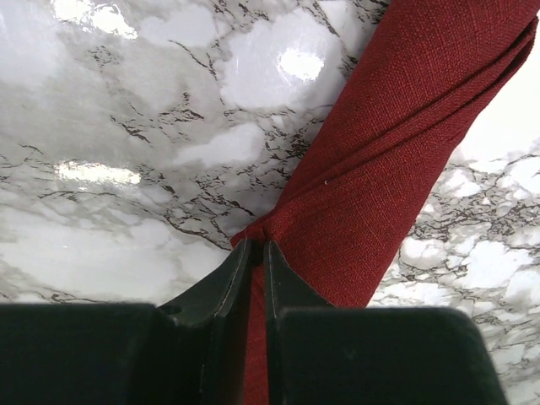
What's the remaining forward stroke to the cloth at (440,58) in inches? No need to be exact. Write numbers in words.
two inches
